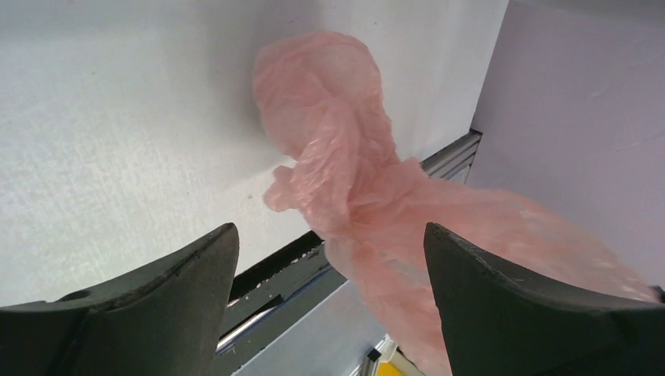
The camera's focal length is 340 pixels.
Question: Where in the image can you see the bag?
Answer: (337, 149)

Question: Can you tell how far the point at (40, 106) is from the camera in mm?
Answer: around 168 millimetres

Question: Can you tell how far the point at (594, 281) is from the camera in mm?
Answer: around 156 millimetres

